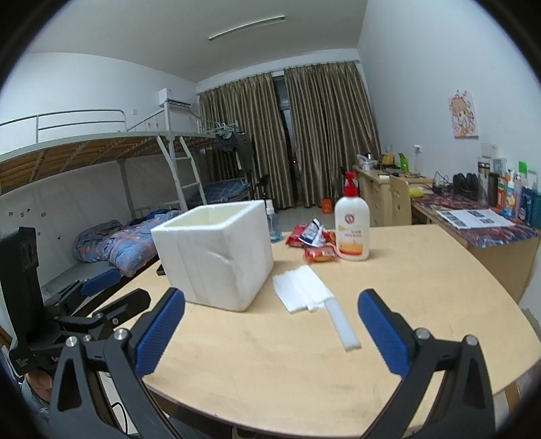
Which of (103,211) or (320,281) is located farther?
(103,211)

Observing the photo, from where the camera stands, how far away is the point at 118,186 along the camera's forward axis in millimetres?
2086

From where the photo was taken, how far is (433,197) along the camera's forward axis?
2.702 ft

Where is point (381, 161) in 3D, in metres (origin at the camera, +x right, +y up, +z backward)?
(1.543, 0.957, -2.486)

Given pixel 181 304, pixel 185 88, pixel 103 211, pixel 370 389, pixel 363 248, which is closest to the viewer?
pixel 181 304

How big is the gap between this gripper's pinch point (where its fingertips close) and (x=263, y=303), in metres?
0.250

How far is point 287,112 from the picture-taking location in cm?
348.2

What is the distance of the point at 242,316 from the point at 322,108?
376.8cm

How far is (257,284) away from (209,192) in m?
3.327

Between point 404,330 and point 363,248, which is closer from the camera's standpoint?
point 404,330

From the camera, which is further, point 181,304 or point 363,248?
point 363,248

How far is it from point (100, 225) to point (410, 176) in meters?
3.113

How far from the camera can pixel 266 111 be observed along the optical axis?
3396mm

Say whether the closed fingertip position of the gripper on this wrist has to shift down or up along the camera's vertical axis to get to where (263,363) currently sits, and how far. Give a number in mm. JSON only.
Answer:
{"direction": "down", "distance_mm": 140}

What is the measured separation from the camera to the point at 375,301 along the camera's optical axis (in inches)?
3.50

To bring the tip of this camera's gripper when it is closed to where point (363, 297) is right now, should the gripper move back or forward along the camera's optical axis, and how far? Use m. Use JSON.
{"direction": "back", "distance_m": 0.030}

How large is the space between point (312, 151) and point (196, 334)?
3.578m

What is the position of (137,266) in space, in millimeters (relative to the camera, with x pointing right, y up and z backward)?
(-982, -271, -1281)

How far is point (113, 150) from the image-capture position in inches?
61.44

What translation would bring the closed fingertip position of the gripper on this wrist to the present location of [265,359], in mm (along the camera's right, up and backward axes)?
(-9, -138, -112)

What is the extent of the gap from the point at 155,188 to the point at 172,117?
140.9 centimetres

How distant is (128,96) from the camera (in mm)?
2025

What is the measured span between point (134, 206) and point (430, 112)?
349.2 centimetres

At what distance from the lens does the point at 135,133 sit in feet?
4.550

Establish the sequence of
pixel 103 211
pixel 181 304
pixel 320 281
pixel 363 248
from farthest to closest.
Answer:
pixel 103 211, pixel 363 248, pixel 320 281, pixel 181 304

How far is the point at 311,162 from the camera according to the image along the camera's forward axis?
3517 mm

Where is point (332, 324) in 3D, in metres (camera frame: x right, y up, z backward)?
(0.094, -0.143, -0.284)
